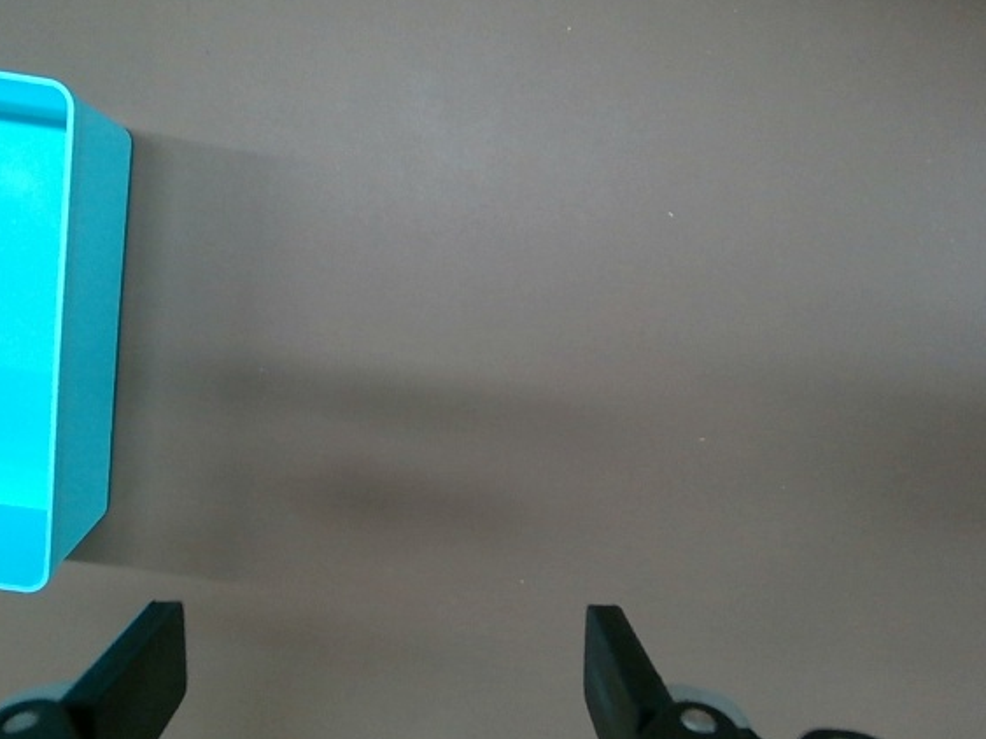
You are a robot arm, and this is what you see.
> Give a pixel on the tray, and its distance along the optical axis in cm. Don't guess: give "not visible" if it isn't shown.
(x=83, y=316), 44.7 cm
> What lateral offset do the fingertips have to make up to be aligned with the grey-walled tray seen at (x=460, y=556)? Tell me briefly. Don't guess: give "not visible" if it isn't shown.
not visible
